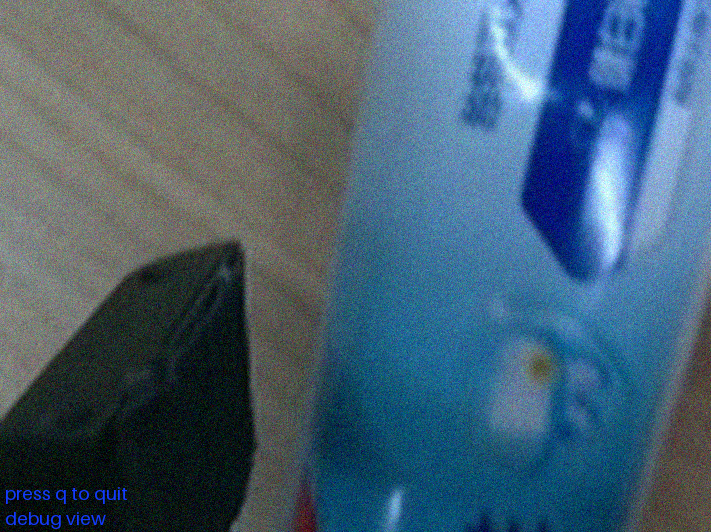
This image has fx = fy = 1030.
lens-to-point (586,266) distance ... 9cm
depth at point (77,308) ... 14cm
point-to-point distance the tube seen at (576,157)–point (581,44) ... 1cm
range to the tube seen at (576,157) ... 9cm
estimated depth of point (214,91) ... 13cm
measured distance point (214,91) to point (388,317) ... 4cm
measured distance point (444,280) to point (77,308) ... 6cm
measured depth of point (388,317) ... 10cm
